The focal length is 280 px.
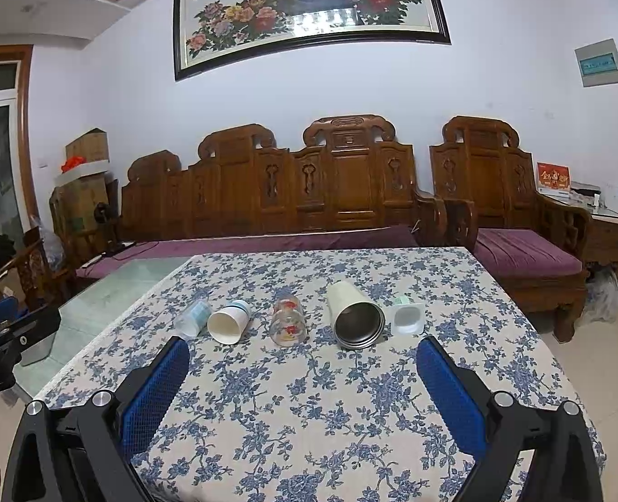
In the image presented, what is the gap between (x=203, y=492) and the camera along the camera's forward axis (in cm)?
21.5

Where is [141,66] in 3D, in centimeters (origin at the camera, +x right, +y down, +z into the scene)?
(-130.4, -147.8, 153.8)

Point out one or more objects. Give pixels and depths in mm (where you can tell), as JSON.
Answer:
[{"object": "white paper cup", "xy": [227, 322], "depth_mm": 492}, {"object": "frosted clear cup", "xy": [191, 318]}, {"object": "small white-green cup", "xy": [407, 317], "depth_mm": 471}]

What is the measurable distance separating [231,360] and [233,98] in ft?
5.362

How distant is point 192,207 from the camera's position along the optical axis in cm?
172.4

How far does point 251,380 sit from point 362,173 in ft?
4.325

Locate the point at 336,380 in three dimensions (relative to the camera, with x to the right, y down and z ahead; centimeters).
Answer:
(4.3, 19.7, 39.4)

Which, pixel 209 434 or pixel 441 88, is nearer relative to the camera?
pixel 209 434

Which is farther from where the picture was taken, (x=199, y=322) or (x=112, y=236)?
(x=112, y=236)

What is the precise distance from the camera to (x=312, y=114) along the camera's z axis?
150.2 centimetres

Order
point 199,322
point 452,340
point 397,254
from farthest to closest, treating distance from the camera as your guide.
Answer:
point 397,254, point 199,322, point 452,340

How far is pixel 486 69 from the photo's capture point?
46.21 inches

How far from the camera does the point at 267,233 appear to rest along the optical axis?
163.7 centimetres

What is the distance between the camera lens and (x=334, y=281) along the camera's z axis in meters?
0.715

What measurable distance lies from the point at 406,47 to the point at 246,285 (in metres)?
1.591

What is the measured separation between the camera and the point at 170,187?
1.745 m

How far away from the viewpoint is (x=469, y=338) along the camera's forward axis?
1.419 ft

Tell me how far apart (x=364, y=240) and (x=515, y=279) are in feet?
2.378
